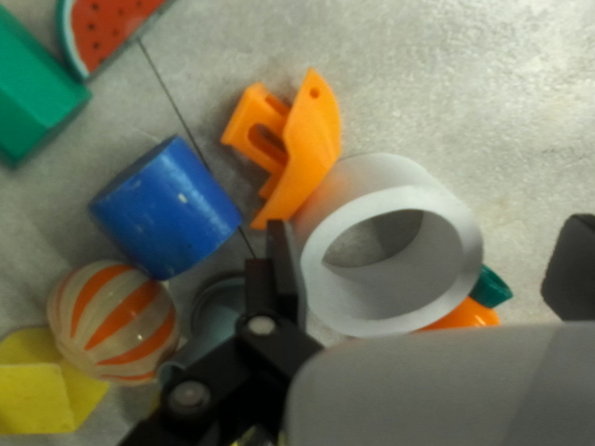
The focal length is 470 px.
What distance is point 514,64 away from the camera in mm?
186

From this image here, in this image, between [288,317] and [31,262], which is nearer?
[288,317]

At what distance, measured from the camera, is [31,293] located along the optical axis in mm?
202

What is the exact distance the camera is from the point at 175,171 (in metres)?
0.161

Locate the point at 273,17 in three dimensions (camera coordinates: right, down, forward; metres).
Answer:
(-0.009, -0.073, 0.169)

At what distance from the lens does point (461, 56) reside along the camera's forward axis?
182mm

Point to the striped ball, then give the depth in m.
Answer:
(113,322), 0.161 m

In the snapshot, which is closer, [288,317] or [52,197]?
[288,317]

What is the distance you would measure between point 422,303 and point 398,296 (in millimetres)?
12

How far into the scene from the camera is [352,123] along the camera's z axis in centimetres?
18.8

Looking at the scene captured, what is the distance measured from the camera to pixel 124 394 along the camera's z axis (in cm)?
23.2

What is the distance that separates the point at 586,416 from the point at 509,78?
0.148m

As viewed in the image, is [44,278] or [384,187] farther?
[44,278]

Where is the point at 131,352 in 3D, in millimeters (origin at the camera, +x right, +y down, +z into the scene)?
(-60, 47, 164)

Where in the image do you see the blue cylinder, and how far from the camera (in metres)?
[166, 208], 0.162 metres

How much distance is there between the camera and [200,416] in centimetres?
9.0

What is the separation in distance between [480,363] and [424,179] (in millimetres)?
100

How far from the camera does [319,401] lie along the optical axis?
73 mm

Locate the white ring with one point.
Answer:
[412,286]
